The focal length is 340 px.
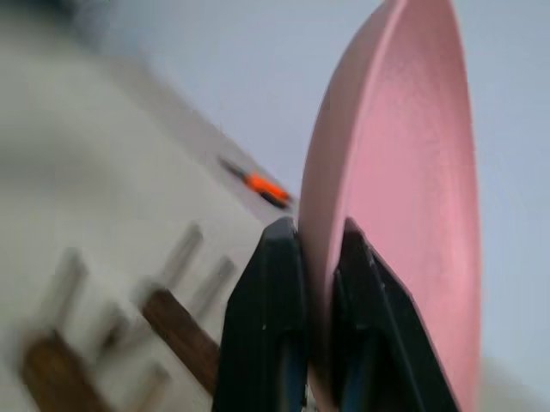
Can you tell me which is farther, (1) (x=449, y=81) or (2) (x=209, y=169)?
(2) (x=209, y=169)

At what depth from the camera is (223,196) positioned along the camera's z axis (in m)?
0.541

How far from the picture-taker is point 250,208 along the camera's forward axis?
562mm

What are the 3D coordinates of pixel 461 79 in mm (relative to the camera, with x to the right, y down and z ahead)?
(101, -67, 177)

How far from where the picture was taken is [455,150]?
0.204m

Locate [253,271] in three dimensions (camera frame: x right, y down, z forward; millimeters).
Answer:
(-3, 13, 67)

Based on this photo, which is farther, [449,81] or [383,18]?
[449,81]

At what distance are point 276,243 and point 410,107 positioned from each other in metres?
0.121

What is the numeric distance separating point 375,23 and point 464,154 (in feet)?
0.525

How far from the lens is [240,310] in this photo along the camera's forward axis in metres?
0.061

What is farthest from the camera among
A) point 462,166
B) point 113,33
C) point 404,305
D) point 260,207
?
point 113,33

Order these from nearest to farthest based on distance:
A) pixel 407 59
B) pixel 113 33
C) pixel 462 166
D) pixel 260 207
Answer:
pixel 407 59 → pixel 462 166 → pixel 260 207 → pixel 113 33

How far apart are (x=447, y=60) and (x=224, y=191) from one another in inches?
16.75

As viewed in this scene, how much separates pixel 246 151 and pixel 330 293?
66.7 cm

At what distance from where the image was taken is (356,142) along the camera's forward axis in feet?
0.217

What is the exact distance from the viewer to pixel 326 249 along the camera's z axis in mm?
67

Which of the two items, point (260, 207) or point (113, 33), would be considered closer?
point (260, 207)

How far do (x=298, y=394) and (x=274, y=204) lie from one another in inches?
21.97

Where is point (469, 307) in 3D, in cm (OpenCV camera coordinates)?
(12.7, 6.5, 21.4)

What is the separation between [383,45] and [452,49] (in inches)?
4.47

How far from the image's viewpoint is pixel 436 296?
0.196 m

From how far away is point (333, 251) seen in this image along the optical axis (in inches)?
2.64

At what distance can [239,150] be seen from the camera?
72.4cm
